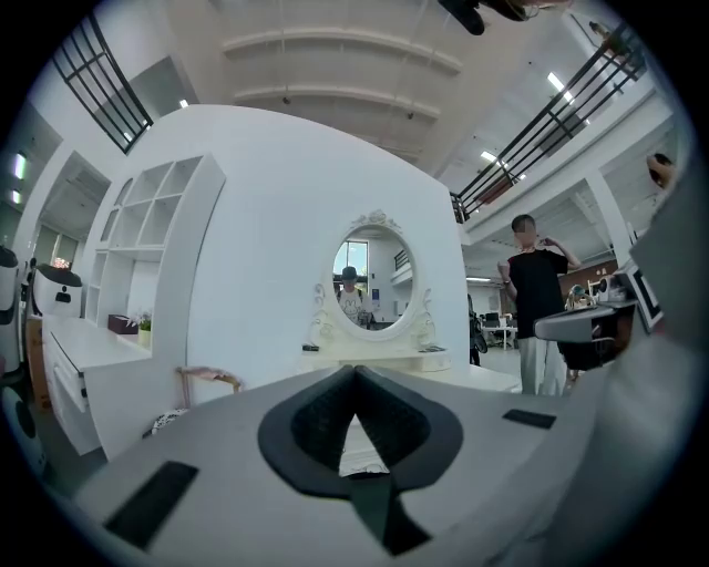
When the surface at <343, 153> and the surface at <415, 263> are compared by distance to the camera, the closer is the surface at <415, 263>.
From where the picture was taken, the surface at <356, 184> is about 99 cm away.
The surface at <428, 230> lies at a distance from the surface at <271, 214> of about 96 cm.
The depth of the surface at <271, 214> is 87 cm.
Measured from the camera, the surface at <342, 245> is 89 cm away.
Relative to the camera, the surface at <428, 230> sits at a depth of 100 cm.
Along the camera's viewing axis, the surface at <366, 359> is 67 cm out.
